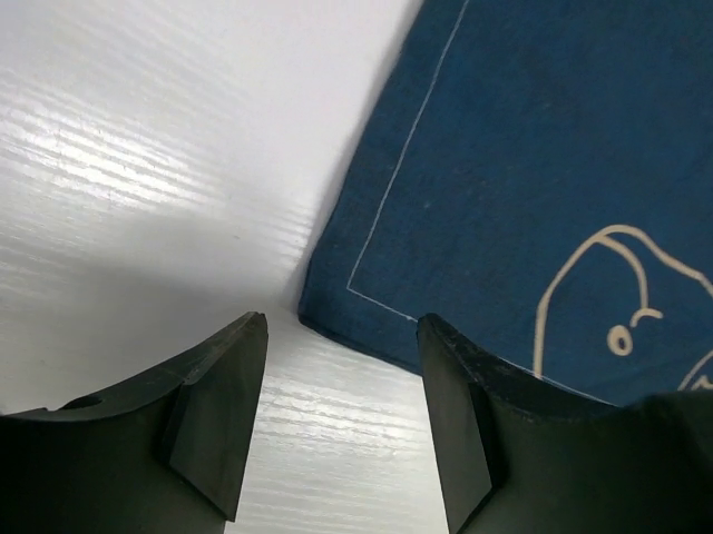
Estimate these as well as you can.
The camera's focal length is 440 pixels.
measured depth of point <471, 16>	20cm
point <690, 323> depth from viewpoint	29cm
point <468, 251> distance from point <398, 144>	6cm
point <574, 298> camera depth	24cm
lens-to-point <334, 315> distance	18cm
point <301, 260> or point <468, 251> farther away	point <468, 251>
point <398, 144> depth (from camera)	19cm
